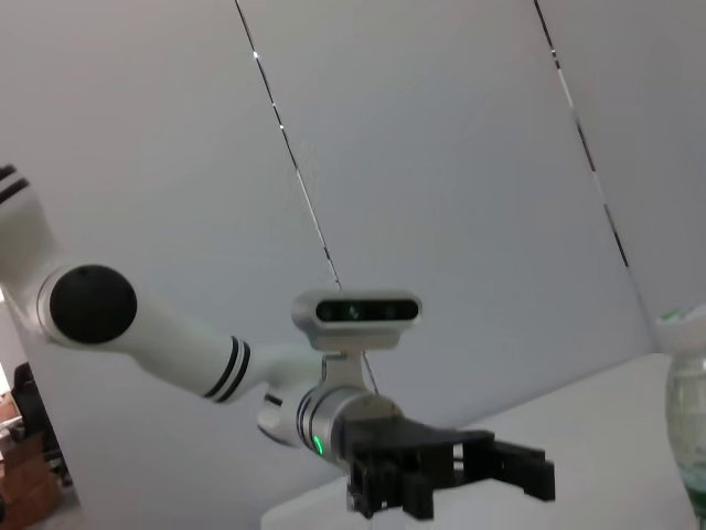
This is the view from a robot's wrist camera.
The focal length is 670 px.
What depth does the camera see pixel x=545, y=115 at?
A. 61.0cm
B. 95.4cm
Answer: B
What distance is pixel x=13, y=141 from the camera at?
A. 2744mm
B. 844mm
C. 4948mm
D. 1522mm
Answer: B
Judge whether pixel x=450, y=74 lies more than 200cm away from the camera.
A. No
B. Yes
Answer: A
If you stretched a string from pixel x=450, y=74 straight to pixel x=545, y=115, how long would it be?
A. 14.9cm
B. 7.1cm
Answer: A
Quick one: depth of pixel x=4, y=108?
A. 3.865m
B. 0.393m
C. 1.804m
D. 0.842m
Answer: D
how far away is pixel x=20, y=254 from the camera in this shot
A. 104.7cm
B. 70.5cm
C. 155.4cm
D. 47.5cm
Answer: D
